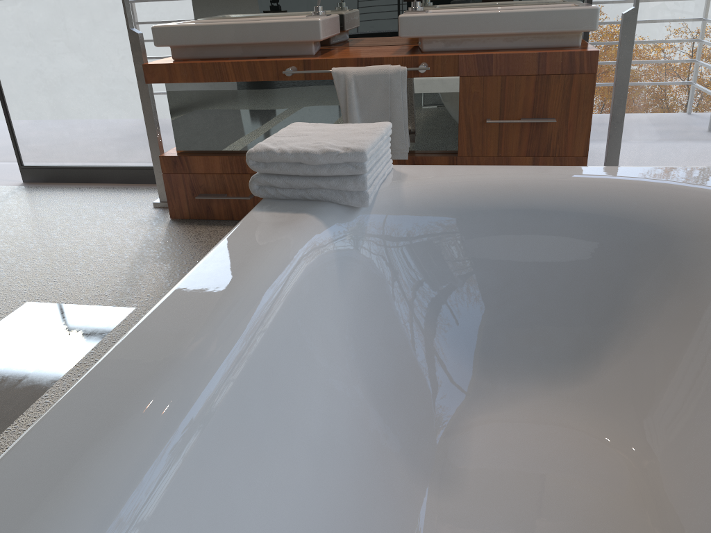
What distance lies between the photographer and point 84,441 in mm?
717

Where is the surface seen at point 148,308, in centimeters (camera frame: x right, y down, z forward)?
(-71, 16, 210)

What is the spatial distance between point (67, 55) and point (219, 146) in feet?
12.3

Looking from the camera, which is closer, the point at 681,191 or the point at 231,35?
the point at 681,191

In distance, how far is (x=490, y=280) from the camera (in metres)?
1.56

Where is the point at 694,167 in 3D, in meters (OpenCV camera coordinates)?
(0.87, -0.24, 1.57)

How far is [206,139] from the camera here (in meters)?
2.77

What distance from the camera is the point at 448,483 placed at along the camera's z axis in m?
1.27

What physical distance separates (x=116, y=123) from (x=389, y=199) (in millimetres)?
8534

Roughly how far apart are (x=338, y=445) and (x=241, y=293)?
33 cm

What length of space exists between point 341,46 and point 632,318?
1.97 metres

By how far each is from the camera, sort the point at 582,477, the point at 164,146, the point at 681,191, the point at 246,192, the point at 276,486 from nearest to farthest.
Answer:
1. the point at 276,486
2. the point at 582,477
3. the point at 681,191
4. the point at 246,192
5. the point at 164,146

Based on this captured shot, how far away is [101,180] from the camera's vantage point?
11.6 feet

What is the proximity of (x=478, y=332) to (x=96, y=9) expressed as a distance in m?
5.17

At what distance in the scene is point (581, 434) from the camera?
1.38 metres

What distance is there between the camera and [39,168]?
358 cm

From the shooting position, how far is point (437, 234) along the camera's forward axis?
1538 millimetres

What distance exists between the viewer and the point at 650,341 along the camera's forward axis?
4.63ft

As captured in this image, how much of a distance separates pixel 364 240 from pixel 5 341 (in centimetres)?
126

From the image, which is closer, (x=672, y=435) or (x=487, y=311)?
(x=672, y=435)

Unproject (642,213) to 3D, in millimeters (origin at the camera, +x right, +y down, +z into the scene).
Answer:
(675, -110, 1448)

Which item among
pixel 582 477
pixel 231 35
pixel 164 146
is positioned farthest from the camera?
pixel 164 146

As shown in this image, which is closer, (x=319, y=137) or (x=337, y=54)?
(x=319, y=137)
